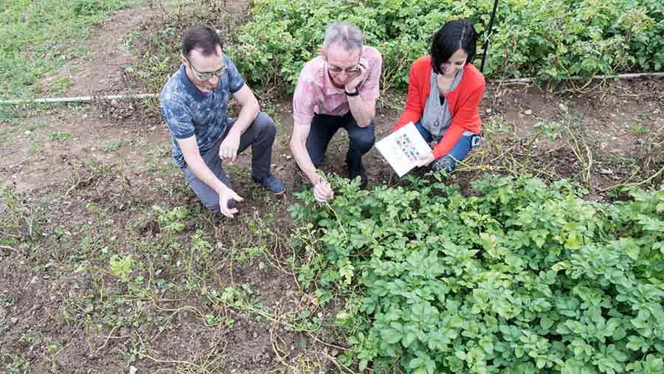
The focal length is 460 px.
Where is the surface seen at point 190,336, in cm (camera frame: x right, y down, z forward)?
(-77, 81, 251)

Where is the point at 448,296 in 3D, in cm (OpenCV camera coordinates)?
(57, 54, 226)

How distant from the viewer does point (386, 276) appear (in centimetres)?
231

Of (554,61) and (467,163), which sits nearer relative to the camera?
(467,163)

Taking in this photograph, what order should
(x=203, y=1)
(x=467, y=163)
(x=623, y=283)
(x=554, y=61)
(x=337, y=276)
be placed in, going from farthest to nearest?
1. (x=203, y=1)
2. (x=554, y=61)
3. (x=467, y=163)
4. (x=337, y=276)
5. (x=623, y=283)

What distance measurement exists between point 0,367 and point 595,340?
9.62 feet

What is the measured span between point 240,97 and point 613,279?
2272 millimetres

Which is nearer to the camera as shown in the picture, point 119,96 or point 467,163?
point 467,163

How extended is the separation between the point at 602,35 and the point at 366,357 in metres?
3.54

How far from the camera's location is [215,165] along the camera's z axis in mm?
3102

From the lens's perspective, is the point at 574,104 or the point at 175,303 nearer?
the point at 175,303

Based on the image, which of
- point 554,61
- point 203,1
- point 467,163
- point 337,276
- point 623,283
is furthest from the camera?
point 203,1

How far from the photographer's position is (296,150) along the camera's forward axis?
2.78 m

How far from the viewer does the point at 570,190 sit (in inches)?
101

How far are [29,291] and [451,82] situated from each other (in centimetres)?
284

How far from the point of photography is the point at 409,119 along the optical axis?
3.12 metres

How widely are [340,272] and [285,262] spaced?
465 mm

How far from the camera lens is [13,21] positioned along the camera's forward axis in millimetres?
5500

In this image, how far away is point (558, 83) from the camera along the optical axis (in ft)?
12.9

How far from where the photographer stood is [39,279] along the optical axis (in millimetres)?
2787

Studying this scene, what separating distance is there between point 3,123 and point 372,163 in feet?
10.7

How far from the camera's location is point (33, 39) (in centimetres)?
512

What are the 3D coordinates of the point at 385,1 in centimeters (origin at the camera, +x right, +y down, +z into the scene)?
(50, -174, 430)
